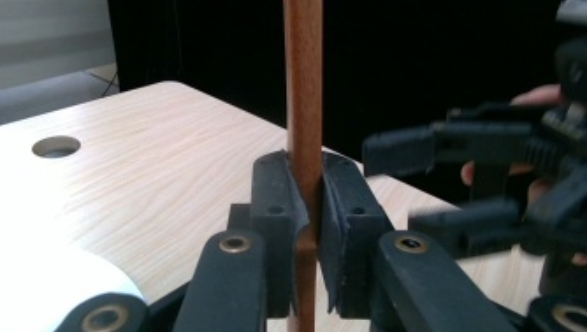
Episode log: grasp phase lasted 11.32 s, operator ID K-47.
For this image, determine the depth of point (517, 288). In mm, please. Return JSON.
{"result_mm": 361}

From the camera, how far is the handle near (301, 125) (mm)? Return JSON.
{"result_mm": 90}

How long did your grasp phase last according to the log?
The grasp phase lasted 11.32 s.

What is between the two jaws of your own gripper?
A brown wooden stick

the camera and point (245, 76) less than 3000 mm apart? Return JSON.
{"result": true}

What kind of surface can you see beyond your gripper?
It is a light wood-grain tabletop with a round hole in it.

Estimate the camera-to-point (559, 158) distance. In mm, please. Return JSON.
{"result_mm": 192}

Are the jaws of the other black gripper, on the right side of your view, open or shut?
Open

